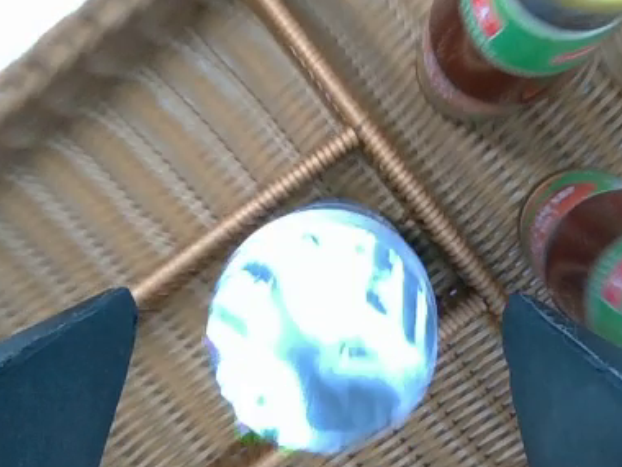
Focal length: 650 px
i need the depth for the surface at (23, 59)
24.9 cm
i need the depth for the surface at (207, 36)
30.1 cm
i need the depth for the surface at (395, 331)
15.6 cm
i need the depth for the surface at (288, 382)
15.7 cm
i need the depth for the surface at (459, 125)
30.1 cm
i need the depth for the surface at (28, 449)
10.3 cm
